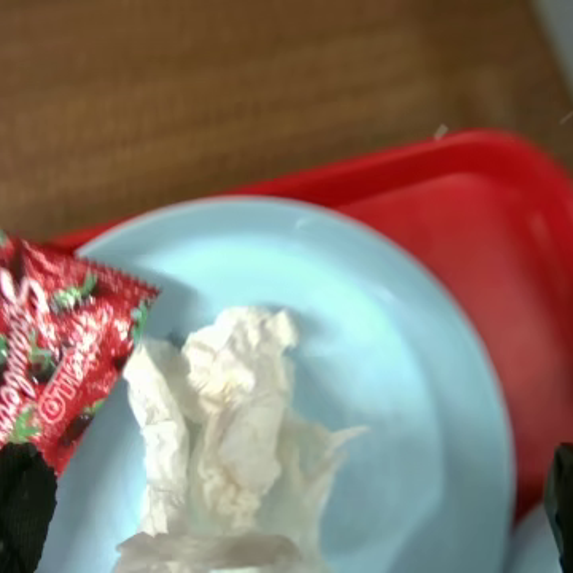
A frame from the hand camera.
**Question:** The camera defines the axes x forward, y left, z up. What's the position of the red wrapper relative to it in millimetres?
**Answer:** (156, 88, -28)

